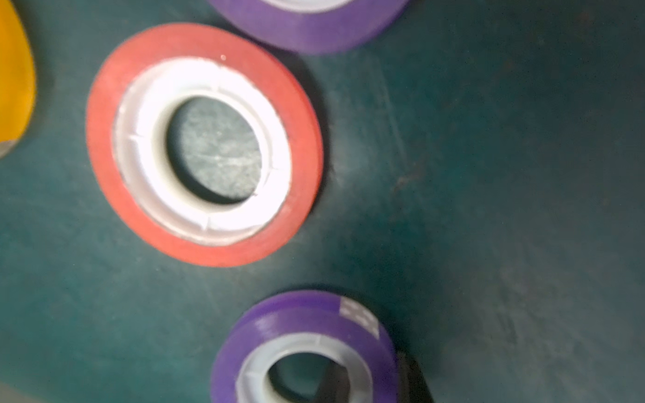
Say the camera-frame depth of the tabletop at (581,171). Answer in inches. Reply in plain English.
The range from the camera to the tabletop at (581,171) is 2.9 inches.
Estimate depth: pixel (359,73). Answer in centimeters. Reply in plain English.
The depth of pixel (359,73) is 7.4 centimeters.
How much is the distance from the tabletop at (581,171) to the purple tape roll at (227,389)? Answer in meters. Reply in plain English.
From the tabletop at (581,171) to the purple tape roll at (227,389) it is 0.110 meters.
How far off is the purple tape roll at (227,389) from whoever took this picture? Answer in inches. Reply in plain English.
The purple tape roll at (227,389) has a depth from the camera of 3.6 inches.
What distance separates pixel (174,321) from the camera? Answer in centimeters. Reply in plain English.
Pixel (174,321) sits 9.9 centimeters from the camera.
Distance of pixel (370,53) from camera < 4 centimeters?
no
